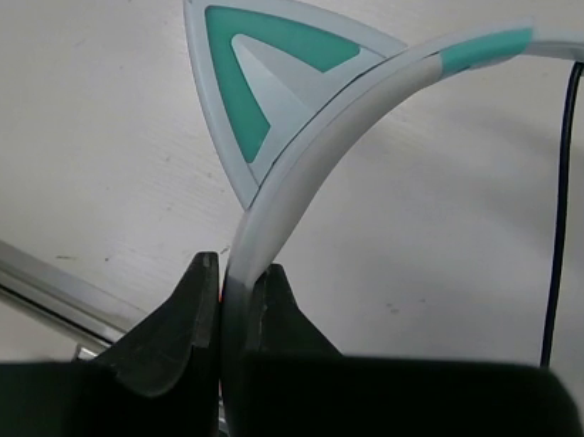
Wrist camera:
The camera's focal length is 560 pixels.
Prompt: Say the depth of the surface at <179, 203>. Roughly is fine. Answer in a sentence.
Response: Its depth is about 394 mm.

Prompt: Please report the distance between the lens and the pale headband @ <378, 88>. Roughly is fine. Tell me briefly.
Response: Maybe 116 mm.

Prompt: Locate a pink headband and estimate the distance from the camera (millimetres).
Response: I can't spot any pink headband.

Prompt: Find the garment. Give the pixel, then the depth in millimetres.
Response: I can't tell, because I don't see any garment.

Prompt: i need the depth for the surface at <232, 319>
Roughly is fine. Tell me briefly.
Response: Roughly 115 mm.

